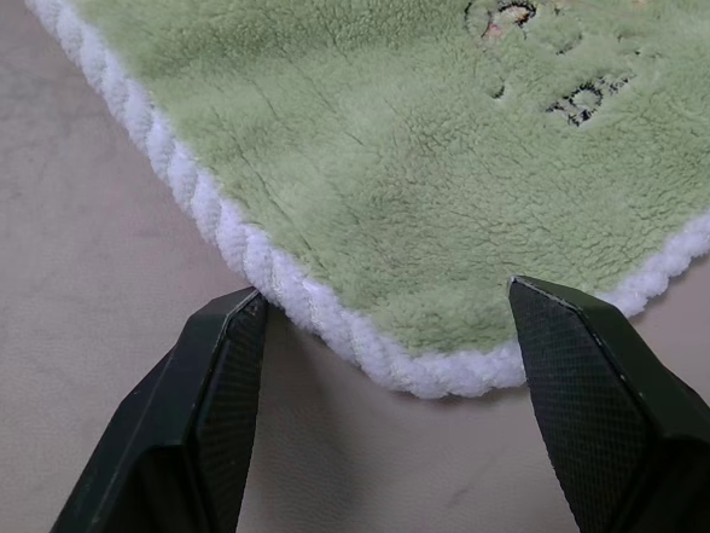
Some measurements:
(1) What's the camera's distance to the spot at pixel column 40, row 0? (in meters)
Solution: 0.106 m.
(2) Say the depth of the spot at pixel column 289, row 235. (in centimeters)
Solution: 9.5 cm.
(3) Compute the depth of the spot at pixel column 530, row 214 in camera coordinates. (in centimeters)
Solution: 11.1 cm.
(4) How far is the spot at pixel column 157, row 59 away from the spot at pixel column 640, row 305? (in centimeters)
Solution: 12.1 cm.
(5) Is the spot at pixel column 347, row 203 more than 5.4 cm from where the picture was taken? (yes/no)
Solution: Yes.
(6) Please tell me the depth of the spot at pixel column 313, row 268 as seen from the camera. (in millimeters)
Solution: 94 mm.
